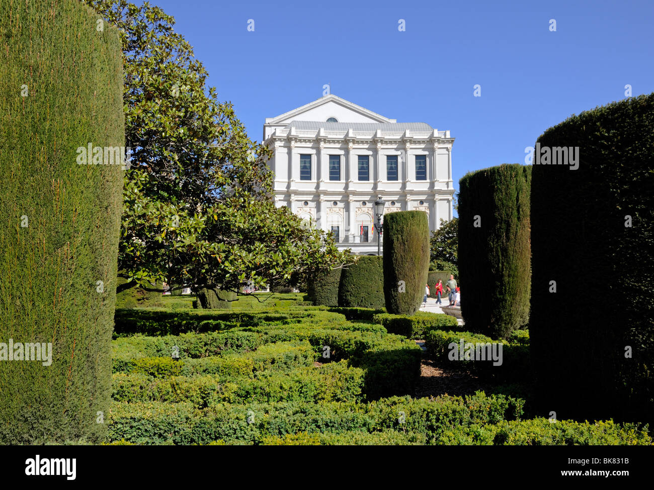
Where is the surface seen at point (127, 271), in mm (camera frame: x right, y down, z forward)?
(-3048, 407, 6348)

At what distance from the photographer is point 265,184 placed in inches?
350

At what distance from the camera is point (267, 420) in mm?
3475

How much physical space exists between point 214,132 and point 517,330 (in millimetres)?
6480

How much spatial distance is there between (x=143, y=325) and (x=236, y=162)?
3.74 m

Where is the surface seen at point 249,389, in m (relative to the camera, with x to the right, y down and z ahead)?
(-0.82, 1.53, 4.39)

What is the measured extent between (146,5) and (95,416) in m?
7.44

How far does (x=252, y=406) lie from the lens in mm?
3830

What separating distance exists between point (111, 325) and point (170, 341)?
10.4 feet

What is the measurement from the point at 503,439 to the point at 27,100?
176 inches

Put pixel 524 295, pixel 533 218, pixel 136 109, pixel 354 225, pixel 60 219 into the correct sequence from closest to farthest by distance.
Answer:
pixel 60 219, pixel 533 218, pixel 136 109, pixel 524 295, pixel 354 225

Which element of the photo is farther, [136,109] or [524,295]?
[524,295]

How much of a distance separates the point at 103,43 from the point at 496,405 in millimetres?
4853

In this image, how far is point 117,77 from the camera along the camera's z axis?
145 inches

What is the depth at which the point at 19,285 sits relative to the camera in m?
3.04

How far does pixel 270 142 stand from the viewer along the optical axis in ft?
146

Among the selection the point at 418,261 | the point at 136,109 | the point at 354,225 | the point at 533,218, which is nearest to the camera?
the point at 533,218

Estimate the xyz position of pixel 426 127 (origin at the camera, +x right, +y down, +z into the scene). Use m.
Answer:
(11.77, -13.88, 49.19)

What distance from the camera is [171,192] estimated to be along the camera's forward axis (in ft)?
24.2

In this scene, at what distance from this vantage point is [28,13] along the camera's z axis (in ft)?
10.7

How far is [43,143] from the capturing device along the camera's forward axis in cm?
318

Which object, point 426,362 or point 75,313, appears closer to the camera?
point 75,313
